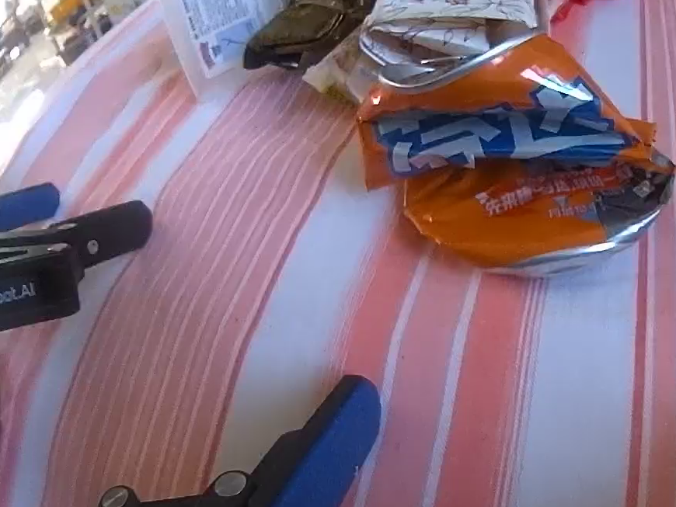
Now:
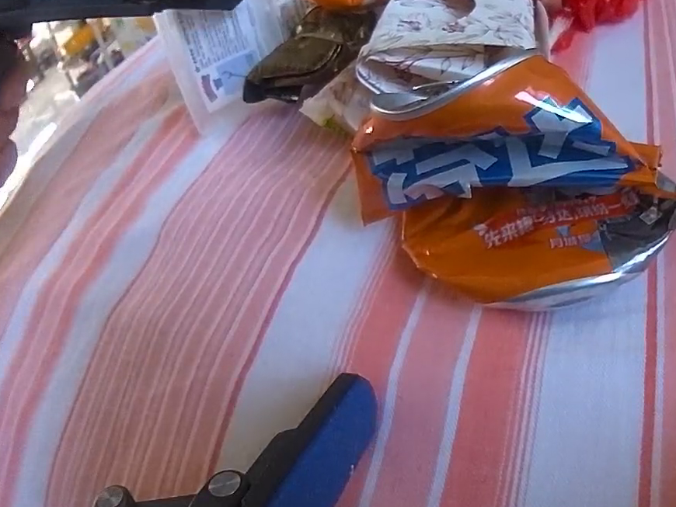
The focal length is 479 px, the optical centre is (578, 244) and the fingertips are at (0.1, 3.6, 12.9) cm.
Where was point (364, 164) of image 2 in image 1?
[370, 133]
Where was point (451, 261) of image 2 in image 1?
[453, 228]
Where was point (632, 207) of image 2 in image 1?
[626, 180]
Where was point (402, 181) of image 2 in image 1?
[407, 150]
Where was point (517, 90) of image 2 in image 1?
[523, 68]
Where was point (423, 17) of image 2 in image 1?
out of view
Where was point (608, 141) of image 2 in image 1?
[607, 118]
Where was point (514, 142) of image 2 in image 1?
[517, 117]
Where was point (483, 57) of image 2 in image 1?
[484, 30]
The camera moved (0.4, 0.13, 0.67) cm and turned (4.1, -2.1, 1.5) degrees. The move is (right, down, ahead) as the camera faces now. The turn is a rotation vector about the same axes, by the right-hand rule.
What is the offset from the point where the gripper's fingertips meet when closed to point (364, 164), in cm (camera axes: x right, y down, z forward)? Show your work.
Same point in image 1: (370, 133)
Lens distortion: large, but it has little effect on this depth
Without the rotation = (370, 133) rotated by (-4.1, 2.1, -1.5) degrees = (391, 175)
Disparity in x = 391 − 364 = 27 px
Pixels from centre = 391 − 578 = -187 px
Depth = (focal length × move right − pixels from centre × move ahead) / disparity = (479 × 0.4 − (-187) × 0.67) / 27 = (191.6 − (-125.29)) / 27 = 316.89 / 27 = 11.7 cm
Right of the camera ≈ -5.7 cm
Down from the camera ≈ -2.1 cm
Offset = (right, down, depth) − fingertips = (-5.7, -2.1, 11.7) − (0.1, 3.6, 12.9) = (-5.8, -5.7, -1.2) cm
Would the fingertips close on that exact spot? no
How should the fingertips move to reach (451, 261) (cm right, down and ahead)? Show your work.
Same point in image 1: (453, 228)
Lens distortion: small
Without the rotation = (453, 228) rotated by (-4.1, 2.1, -1.5) degrees = (472, 265)
Disparity in x = 472 − 451 = 21 px
Pixels from centre = 472 − 578 = -106 px
Depth = (focal length × move right − pixels from centre × move ahead) / disparity = (479 × 0.4 − (-106) × 0.67) / 21 = (191.6 − (-71.02)) / 21 = 262.62 / 21 = 12.5 cm
Right of the camera = (x − centre x) × depth / focal length = (451 − 578) × 12.5 / 479 = -3.3 cm
Down from the camera = (y − centre y) × depth / focal length = (261 − 244) × 12.5 / 479 = 0.4 cm
Offset = (right, down, depth) − fingertips = (-3.3, 0.4, 12.5) − (0.1, 3.6, 12.9) = (-3.4, -3.2, -0.4) cm
Would the fingertips close on that exact spot? no
